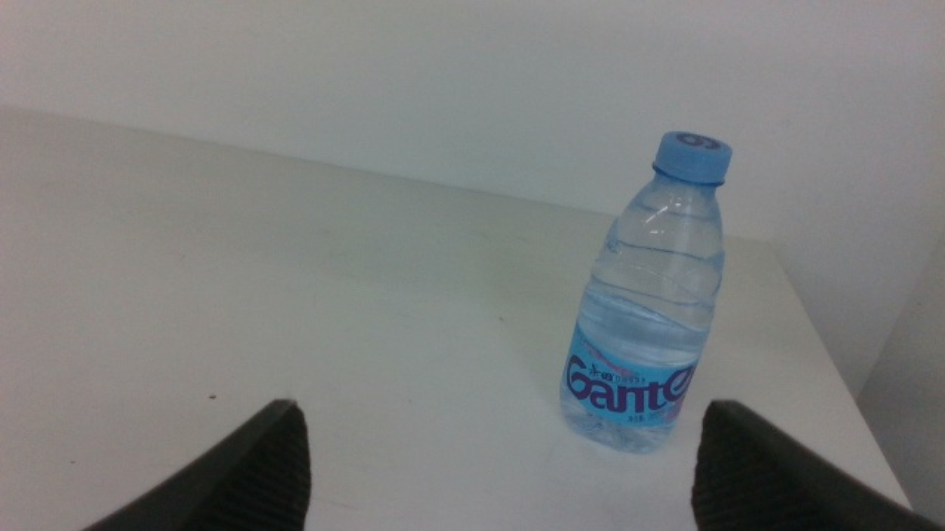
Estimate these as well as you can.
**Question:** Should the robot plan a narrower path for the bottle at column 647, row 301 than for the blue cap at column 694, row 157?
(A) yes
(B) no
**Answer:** (B) no

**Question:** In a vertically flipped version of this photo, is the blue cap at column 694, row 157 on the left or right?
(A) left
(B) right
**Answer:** (B) right

